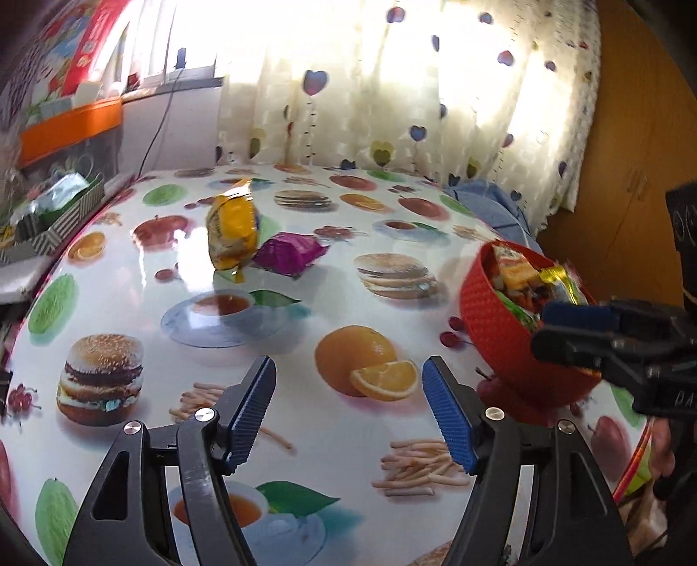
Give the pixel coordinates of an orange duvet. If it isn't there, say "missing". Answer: missing
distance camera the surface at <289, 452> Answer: The surface at <289, 452> sits about 5.4 in away.
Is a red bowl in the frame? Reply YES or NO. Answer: YES
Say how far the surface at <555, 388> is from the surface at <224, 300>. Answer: It comes to 11.9 in.
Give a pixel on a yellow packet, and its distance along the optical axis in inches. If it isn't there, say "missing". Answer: <232, 231>, 7.7 in
